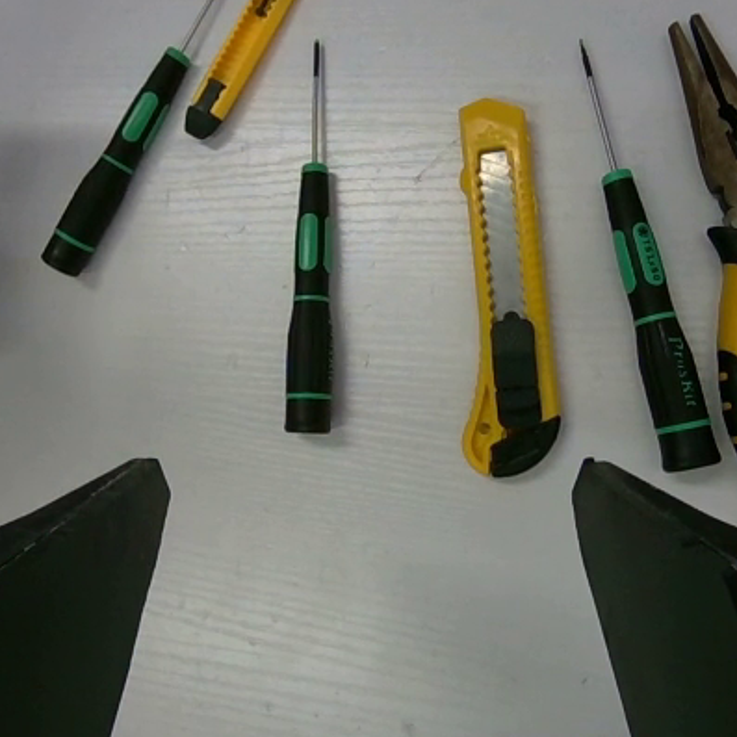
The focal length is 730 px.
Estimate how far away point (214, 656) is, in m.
0.276
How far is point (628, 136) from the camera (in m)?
0.239
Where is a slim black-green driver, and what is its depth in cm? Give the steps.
Location: (310, 331)
Opposite edges: (307, 433), (318, 43)
Span in pixels = √((318 - 307)² + (433 - 43)²) = 390 px
True span ≈ 14.3 cm
Depth = focal length · true span / span in pixels = 730 · 14.3 / 390 = 26.8 cm
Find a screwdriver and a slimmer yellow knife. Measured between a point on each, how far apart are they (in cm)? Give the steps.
Screwdriver: at (674, 394), depth ≈ 22.0 cm
Slimmer yellow knife: at (513, 424), depth ≈ 23.8 cm
Gap in the image plane ≈ 4.7 cm
Depth gap = 23.8 - 22.0 = 1.8 cm
Total distance = √(gap in the image plane² + depth gap²) = √(4.7² + 1.8²) = 5.0 cm
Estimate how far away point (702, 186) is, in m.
0.232
